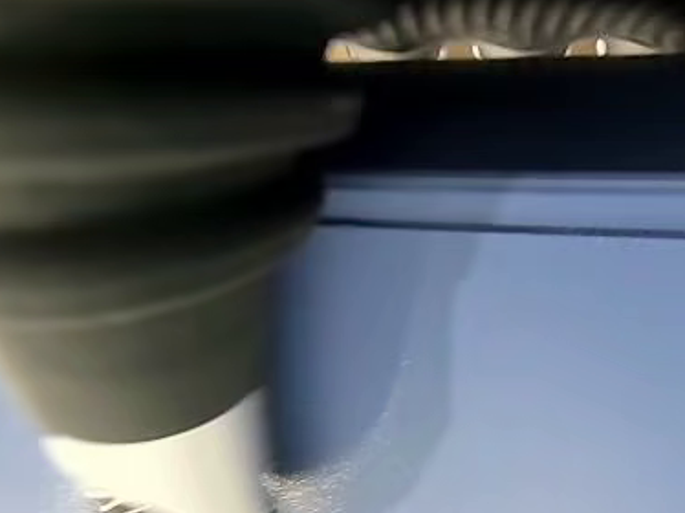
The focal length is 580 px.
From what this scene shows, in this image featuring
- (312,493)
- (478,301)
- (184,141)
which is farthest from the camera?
(312,493)

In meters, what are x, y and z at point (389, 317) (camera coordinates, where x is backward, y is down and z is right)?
(-0.086, 0.009, 0.007)

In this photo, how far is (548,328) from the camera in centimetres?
8.3

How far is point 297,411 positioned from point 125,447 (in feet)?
0.114

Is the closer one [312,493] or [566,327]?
[566,327]

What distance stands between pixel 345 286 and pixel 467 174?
0.95 inches

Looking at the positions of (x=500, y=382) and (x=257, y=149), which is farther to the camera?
(x=500, y=382)

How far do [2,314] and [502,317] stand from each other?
0.205 feet

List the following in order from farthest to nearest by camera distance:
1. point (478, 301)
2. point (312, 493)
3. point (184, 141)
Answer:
point (312, 493), point (478, 301), point (184, 141)

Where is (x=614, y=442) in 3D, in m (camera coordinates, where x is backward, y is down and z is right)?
(-0.090, 0.031, 0.045)

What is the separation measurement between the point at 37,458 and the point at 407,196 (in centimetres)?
11.9

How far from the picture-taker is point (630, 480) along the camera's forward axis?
0.092 meters

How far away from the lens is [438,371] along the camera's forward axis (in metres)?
0.090

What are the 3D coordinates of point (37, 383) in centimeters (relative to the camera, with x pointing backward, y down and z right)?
(-7.2, 1.6, -3.7)

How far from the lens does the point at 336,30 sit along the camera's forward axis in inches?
2.76

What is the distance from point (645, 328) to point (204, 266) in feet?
0.202

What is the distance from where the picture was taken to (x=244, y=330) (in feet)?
0.254

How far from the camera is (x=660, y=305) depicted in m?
0.078

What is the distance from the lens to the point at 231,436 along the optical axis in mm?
84

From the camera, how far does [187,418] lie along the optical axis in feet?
0.254

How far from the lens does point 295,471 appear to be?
11.3 cm

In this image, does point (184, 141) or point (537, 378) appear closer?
point (184, 141)

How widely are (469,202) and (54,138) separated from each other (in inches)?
1.82
